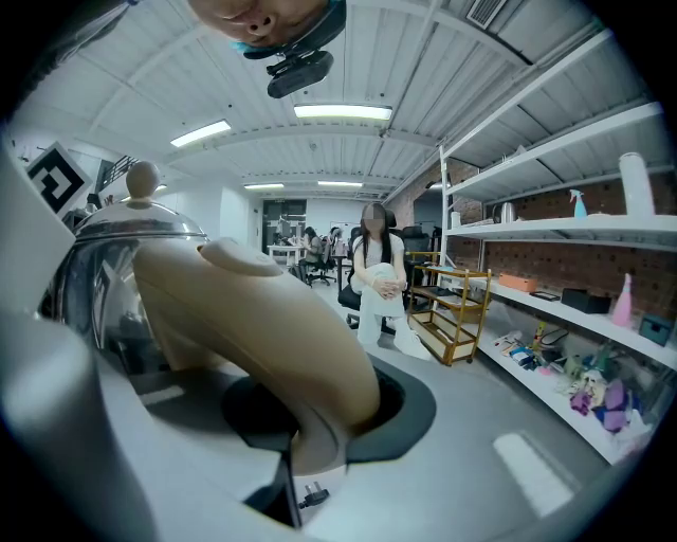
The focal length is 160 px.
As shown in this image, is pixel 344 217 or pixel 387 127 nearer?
pixel 387 127

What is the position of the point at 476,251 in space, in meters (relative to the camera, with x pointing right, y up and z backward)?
(1.684, 0.176, -1.560)

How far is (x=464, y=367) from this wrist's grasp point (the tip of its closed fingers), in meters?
1.341

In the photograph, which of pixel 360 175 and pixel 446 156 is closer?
pixel 446 156

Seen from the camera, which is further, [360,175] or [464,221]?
[360,175]

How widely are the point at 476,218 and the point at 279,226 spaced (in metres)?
2.970

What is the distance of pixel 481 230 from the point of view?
92.1 cm

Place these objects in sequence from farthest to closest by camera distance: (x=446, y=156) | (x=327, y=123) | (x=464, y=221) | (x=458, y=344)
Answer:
(x=327, y=123), (x=464, y=221), (x=446, y=156), (x=458, y=344)

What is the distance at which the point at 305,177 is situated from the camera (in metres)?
4.018

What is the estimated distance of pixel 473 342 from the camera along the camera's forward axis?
0.874 m

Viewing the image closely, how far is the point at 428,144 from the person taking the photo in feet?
6.880

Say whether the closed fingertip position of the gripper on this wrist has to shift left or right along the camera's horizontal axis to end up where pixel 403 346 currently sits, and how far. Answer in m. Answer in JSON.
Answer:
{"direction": "right", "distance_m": 0.357}

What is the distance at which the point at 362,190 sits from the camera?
4.207 metres

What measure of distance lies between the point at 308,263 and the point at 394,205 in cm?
327.7

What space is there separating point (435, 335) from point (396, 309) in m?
0.535

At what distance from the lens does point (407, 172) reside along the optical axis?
11.611 ft

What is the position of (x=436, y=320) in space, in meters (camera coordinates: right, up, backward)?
(0.988, -0.534, -1.388)

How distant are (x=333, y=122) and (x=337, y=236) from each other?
2000 mm

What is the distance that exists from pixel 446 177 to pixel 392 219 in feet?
2.619

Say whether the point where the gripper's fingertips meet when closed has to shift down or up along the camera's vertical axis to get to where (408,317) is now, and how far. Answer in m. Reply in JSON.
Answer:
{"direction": "down", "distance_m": 0.451}

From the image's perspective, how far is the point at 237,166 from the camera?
334.1 cm

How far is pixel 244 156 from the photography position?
9.490ft

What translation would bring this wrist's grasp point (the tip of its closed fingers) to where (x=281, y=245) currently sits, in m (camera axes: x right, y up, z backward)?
(-1.001, 0.444, -2.774)

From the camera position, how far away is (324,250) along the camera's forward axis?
302.0 cm

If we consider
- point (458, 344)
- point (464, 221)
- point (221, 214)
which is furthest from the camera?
point (221, 214)

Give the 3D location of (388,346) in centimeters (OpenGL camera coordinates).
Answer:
(42.4, -65.0, -117.9)

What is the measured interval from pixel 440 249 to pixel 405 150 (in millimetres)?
2188
